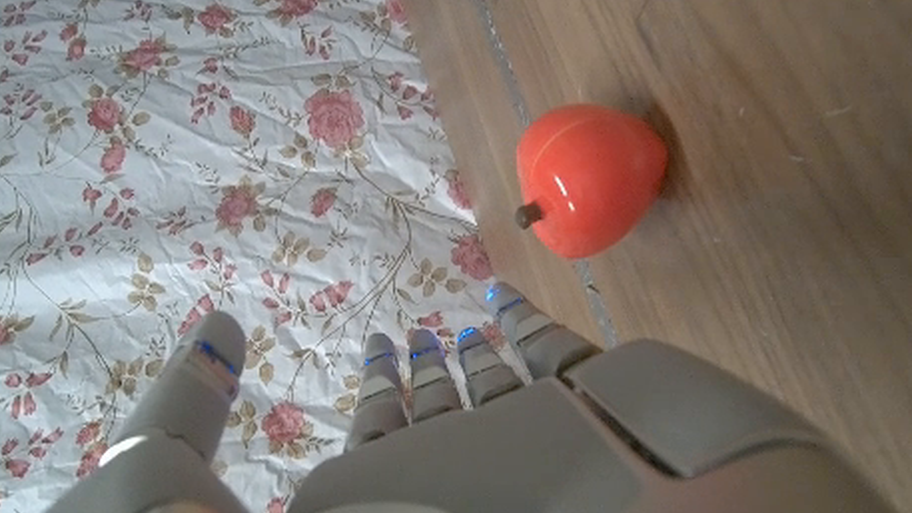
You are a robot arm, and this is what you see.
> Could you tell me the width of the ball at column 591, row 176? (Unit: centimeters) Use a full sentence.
To fit around the ball at column 591, row 176, the fingers should spread 5.7 centimeters.
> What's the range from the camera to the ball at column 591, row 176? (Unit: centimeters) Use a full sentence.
The ball at column 591, row 176 sits 16.7 centimeters from the camera.
